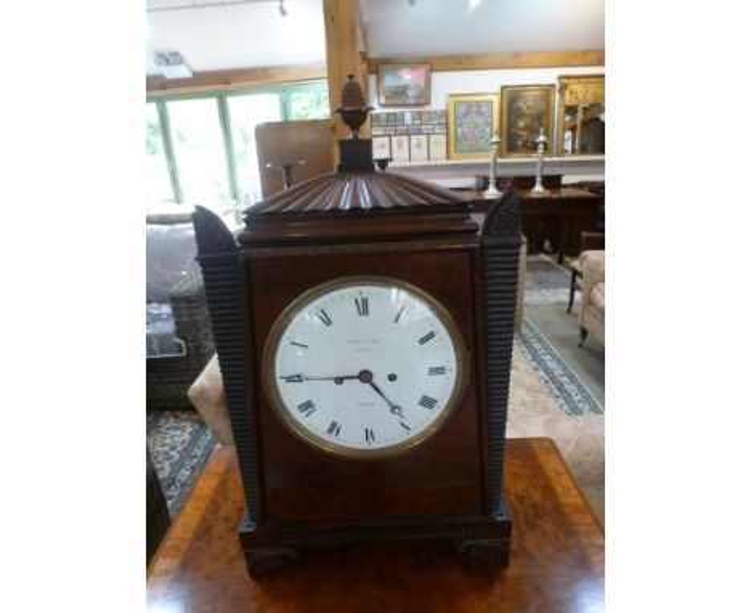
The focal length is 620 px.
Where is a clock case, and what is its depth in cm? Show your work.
Location: (379, 247)
Edge pixels: (350, 142), (382, 539)
Size in pixels = √((382 - 350)² + (539 - 142)²) = 398 px
True size ≈ 39.5 cm
Distance from the camera = focal length · true size / size in pixels = 620 · 39.5 / 398 = 61.5 cm
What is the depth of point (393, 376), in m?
0.62
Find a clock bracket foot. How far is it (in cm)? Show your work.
Location: (268, 560)
Edge pixels: (246, 564), (296, 554)
Size in pixels = √((296 - 246)² + (564 - 554)²) = 51 px
True size ≈ 5.3 cm
Distance from the camera = focal length · true size / size in pixels = 620 · 5.3 / 51 = 64.4 cm
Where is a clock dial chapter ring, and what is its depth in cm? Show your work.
Location: (379, 358)
Edge pixels: (263, 371), (467, 363)
Size in pixels = √((467 - 263)² + (371 - 363)²) = 204 px
True size ≈ 20.1 cm
Distance from the camera = focal length · true size / size in pixels = 620 · 20.1 / 204 = 61.1 cm
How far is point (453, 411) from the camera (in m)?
0.62
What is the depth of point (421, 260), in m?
0.59
